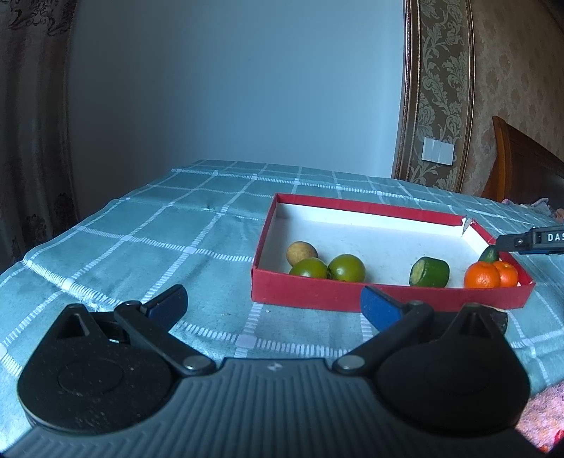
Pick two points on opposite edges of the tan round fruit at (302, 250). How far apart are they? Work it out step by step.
Actual size: about 2.8 cm
Opposite edges: (286, 256), (313, 247)
Apparent size = sqrt((313 - 286)^2 + (256 - 247)^2) = 28 px
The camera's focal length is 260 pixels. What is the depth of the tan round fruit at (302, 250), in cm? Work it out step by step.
Distance from the camera = focal length * actual size / apparent size = 260 * 2.8 / 28 = 26.0 cm
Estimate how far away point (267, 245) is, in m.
0.279
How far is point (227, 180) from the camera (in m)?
0.538
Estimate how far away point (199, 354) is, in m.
0.064
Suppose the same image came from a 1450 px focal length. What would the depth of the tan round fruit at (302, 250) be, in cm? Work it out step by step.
Distance from the camera = focal length * actual size / apparent size = 1450 * 2.8 / 28 = 145.0 cm
